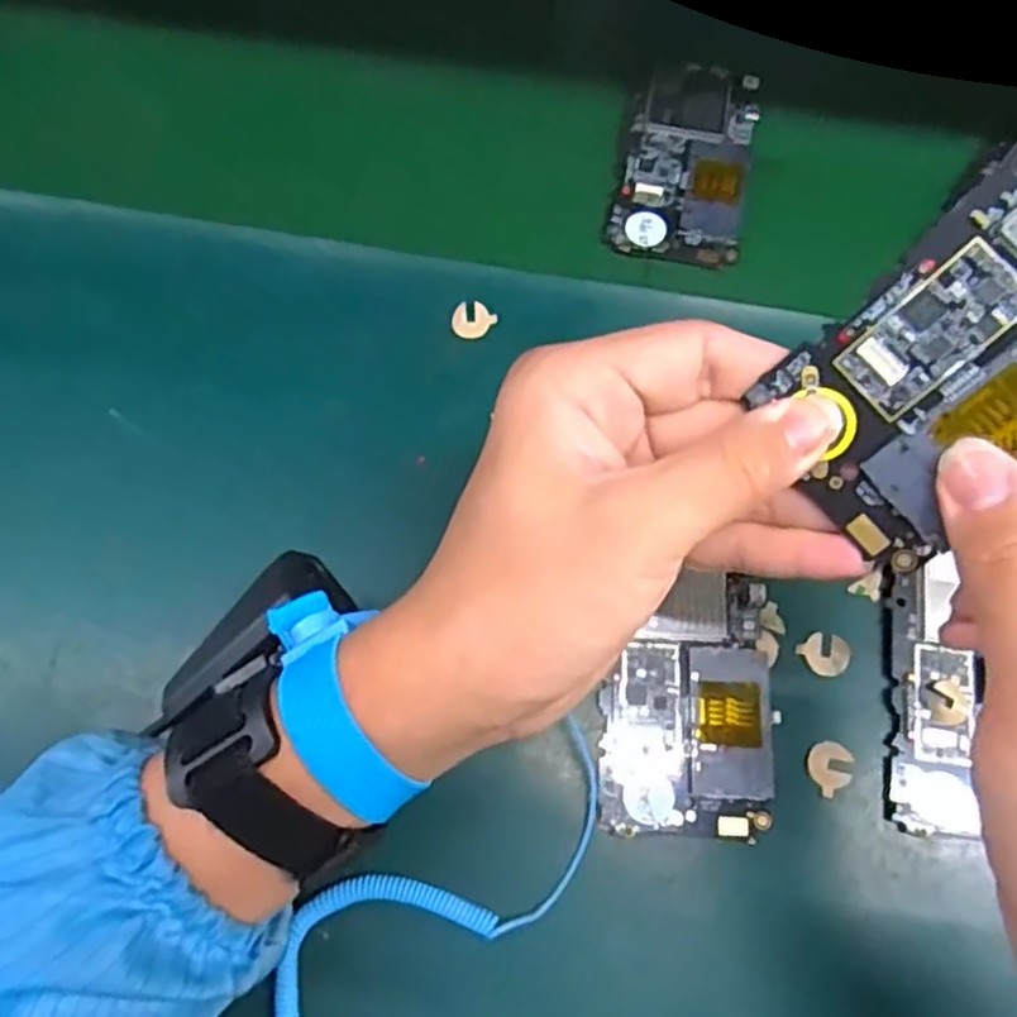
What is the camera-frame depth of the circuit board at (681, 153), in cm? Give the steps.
Edge pixels: (702, 64), (669, 261)
Actual size across the view ≈ 10.3 cm
Apparent size = sqrt((702 - 669)^2 + (261 - 64)^2) = 200 px
Focal length ≈ 830 px
Distance from the camera = focal length * actual size / apparent size = 830 * 10.3 / 200 = 42.7 cm
